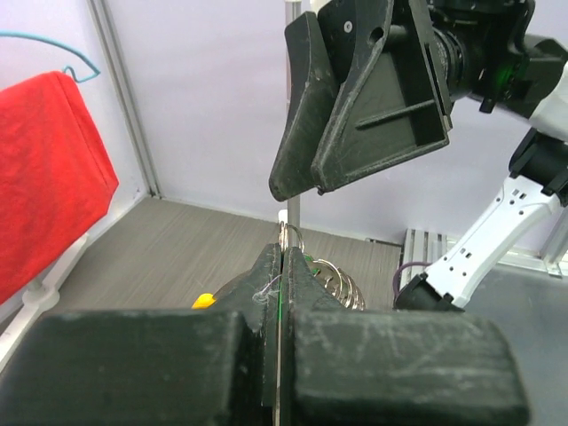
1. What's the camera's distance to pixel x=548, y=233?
Approximately 715 mm.
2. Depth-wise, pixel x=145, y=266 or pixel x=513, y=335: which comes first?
That would be pixel x=513, y=335.
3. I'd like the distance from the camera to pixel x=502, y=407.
Its depth is about 30 mm.
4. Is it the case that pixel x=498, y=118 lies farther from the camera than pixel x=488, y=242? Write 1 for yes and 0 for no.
1
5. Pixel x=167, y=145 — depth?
Close to 920 mm.
